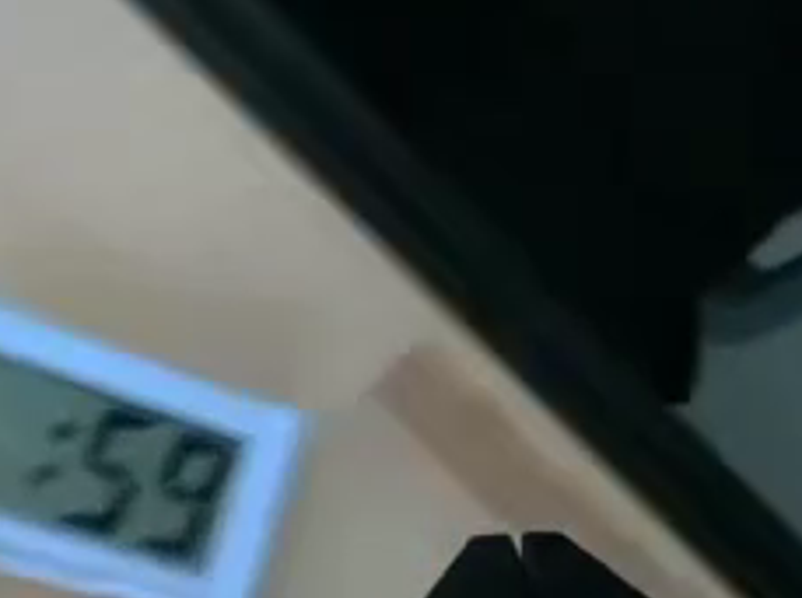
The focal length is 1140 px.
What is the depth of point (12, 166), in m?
0.184
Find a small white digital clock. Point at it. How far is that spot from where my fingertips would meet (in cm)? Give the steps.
Where the fingertips would meet: at (525, 576), depth ≈ 11.0 cm
Small white digital clock: at (33, 452), depth ≈ 15.9 cm
Forward = object depth − fingertip depth = 15.9 − 11.0 = 4.9 cm
Right of the fingertips ≈ -6.4 cm
Down from the fingertips ≈ -0.8 cm
Straight-line distance = √(forward² + right² + down²) = √(4.9² + (-6.4)² + (-0.8)²) = 8.1 cm
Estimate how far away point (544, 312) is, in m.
0.217
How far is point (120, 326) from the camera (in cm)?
18.3
